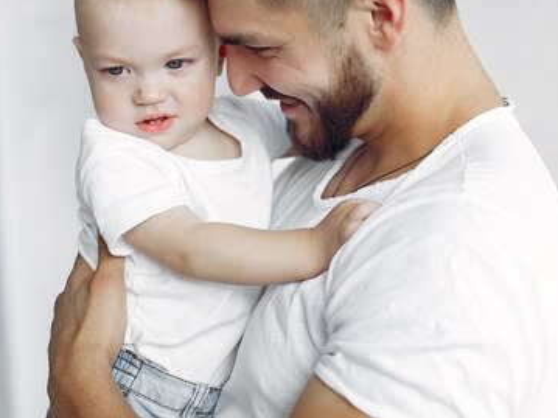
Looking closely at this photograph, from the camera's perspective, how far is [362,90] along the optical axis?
1286 millimetres

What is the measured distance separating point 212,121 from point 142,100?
138 millimetres

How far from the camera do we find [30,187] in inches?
132

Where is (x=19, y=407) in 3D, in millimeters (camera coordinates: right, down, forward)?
(-696, 535, 3389)

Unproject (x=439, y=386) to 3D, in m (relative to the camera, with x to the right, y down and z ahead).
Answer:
(0.13, 0.15, 1.02)

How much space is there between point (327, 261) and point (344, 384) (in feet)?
0.63

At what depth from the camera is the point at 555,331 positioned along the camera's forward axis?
1.10 m

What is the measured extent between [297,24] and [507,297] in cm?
38

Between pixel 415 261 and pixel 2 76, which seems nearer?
pixel 415 261

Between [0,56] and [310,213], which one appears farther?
[0,56]

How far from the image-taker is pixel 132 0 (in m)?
1.32

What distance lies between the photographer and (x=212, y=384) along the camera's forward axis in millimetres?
1407

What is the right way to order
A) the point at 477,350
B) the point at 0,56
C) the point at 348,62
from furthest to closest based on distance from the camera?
the point at 0,56
the point at 348,62
the point at 477,350

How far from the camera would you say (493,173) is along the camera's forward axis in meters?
1.13

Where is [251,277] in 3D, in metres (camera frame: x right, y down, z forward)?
(-0.03, 0.07, 1.27)

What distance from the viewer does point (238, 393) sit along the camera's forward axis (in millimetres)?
1299

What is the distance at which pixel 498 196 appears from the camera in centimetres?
110

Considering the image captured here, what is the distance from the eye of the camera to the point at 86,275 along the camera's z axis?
147 centimetres

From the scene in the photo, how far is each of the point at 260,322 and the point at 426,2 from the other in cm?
37

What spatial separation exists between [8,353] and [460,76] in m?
2.33

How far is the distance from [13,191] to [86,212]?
191 centimetres

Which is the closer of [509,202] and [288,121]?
[509,202]

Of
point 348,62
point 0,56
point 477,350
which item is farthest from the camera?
point 0,56
